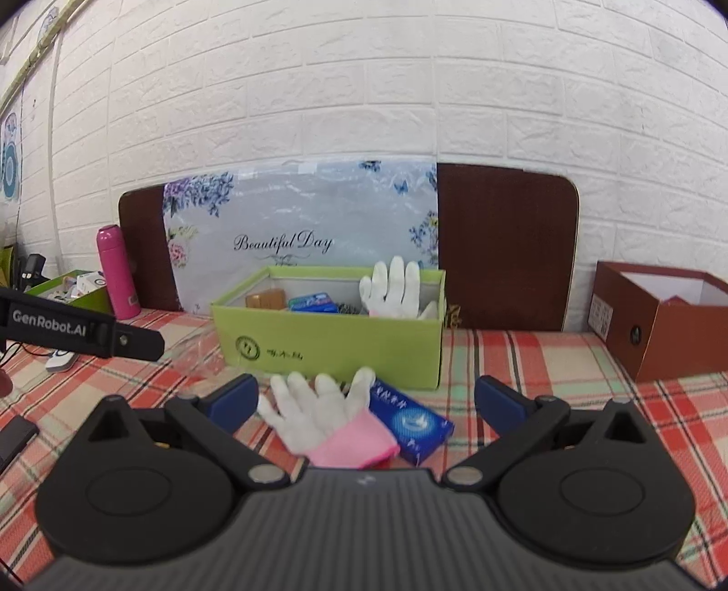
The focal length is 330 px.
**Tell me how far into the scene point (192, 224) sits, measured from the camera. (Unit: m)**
0.537

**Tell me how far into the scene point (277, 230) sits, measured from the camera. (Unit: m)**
0.511

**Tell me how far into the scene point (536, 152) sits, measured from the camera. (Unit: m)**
0.419

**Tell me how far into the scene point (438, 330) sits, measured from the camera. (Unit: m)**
0.330

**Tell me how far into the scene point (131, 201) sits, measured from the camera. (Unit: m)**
0.564

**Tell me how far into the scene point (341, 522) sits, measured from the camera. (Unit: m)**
0.044

